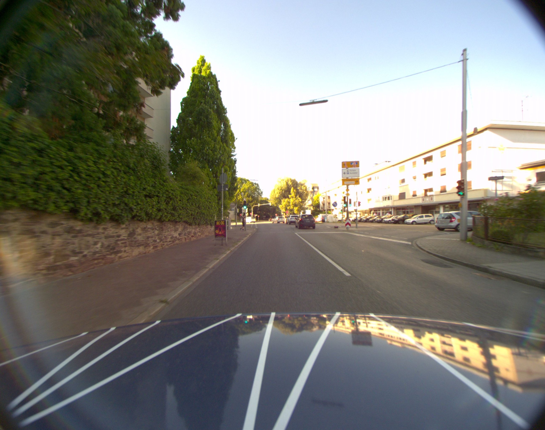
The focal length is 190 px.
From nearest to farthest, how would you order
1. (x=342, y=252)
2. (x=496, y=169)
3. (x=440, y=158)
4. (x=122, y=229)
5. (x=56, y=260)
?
1. (x=56, y=260)
2. (x=122, y=229)
3. (x=342, y=252)
4. (x=496, y=169)
5. (x=440, y=158)

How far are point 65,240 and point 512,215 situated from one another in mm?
13596

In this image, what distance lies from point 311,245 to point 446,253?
5.48 m

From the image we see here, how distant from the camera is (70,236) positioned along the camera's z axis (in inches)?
180

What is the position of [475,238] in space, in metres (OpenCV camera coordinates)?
(9.35, 1.00, 8.88)

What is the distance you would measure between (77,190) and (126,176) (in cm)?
151

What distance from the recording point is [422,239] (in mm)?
11978

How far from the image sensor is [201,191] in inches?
459

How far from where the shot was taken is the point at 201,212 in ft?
37.3

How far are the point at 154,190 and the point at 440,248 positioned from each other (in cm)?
1228

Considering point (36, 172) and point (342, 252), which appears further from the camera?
point (342, 252)

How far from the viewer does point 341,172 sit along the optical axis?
19.5 meters

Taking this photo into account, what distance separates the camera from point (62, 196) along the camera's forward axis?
436 cm

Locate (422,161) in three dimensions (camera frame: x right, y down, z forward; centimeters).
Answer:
(2652, -996, 3403)

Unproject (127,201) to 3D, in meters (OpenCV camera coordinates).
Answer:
(-4.46, -0.49, 5.85)

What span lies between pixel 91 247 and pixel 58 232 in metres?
0.90

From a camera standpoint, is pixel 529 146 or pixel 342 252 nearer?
pixel 342 252

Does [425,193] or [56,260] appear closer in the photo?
[56,260]

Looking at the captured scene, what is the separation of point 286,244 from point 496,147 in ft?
107

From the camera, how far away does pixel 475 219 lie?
8.69m

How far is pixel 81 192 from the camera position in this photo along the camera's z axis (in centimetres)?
466

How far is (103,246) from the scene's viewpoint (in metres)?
5.46

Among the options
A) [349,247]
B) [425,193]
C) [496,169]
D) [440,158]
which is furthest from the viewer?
[425,193]
